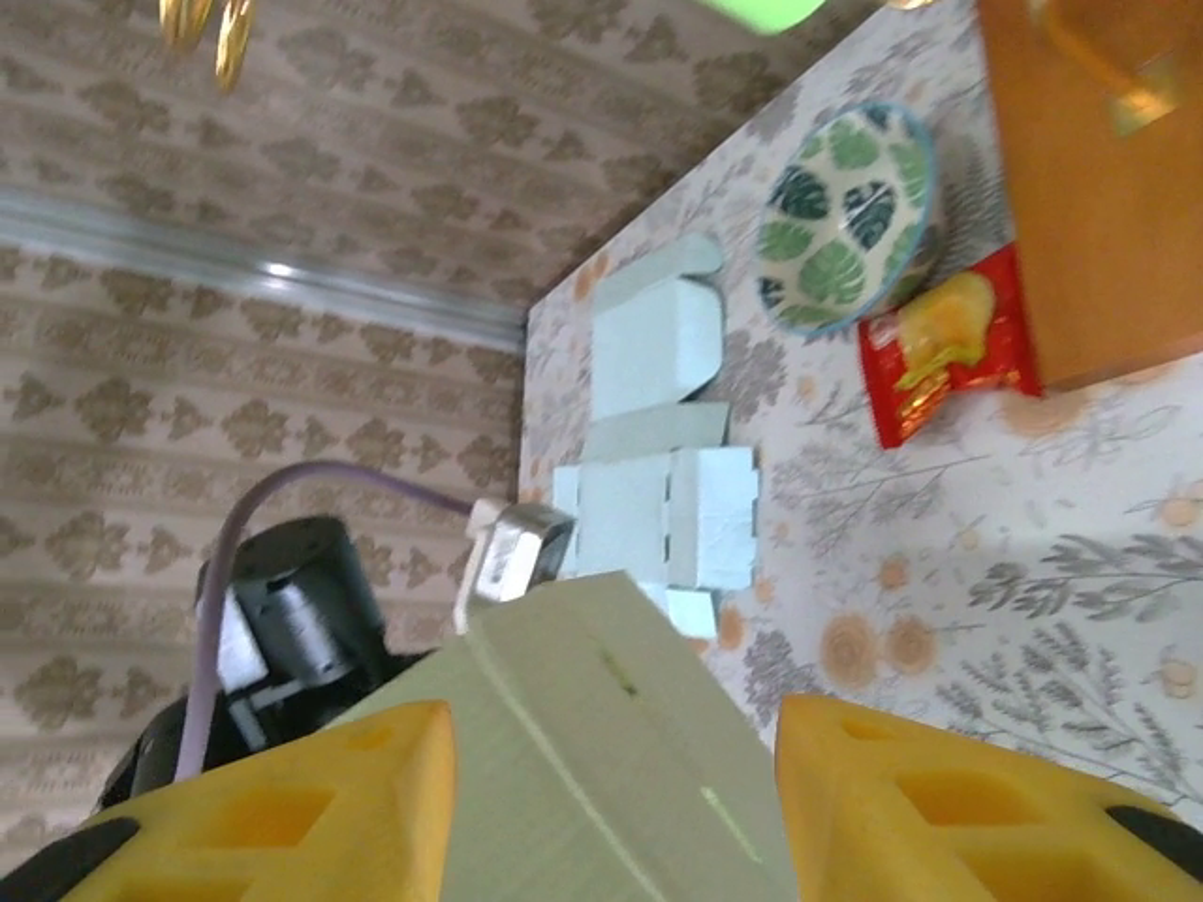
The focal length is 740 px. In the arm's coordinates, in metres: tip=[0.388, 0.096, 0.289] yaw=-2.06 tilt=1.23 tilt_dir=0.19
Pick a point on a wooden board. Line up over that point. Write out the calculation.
Wooden board: pixel (1109, 205)
Where the gripper would land: right of the picture
Offset right in the picture: about -0.019 m
Offset up in the picture: about 0.200 m
Picture right, in the arm's axes = (cos(yaw), sin(yaw)) = (cos(-2.06), sin(-2.06)) = (-0.470, -0.883)
Picture up, in the arm's axes = (-sin(yaw), cos(yaw)) = (0.883, -0.470)
Move = offset right * picture right + offset up * picture up = -0.019 * (-0.470, -0.883) + 0.200 * (0.883, -0.470) = (0.186, -0.077) m
Goal = tip + move = (0.388, 0.096) + (0.186, -0.077) = (0.574, 0.019) m
Distance to move = sqrt(0.186^2 + (-0.077)^2) = 0.201 m
Lined up to begin with (within 0.02 m)? 0.201 >= 0.02, so no
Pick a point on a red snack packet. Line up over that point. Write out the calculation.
Red snack packet: pixel (959, 339)
Where the gripper would land: right of the picture
Offset right in the picture: about -0.093 m
Offset up in the picture: about 0.174 m
Picture right, in the arm's axes = (cos(yaw), sin(yaw)) = (cos(-2.06), sin(-2.06)) = (-0.470, -0.883)
Picture up, in the arm's axes = (-sin(yaw), cos(yaw)) = (0.883, -0.470)
Move = offset right * picture right + offset up * picture up = -0.093 * (-0.470, -0.883) + 0.174 * (0.883, -0.470) = (0.197, 0.000) m
Goal = tip + move = (0.388, 0.096) + (0.197, 0.000) = (0.585, 0.096) m
Distance to move = sqrt(0.197^2 + 0.000^2) = 0.197 m
Lined up to begin with (within 0.02 m)? 0.197 >= 0.02, so no
